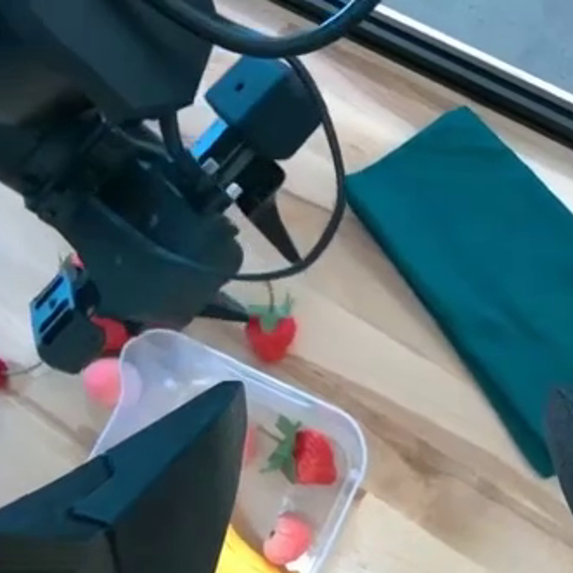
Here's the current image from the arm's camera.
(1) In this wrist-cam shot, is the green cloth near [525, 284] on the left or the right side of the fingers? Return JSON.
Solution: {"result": "right"}
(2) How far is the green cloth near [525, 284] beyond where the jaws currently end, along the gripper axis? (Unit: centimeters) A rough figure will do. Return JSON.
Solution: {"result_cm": 25}
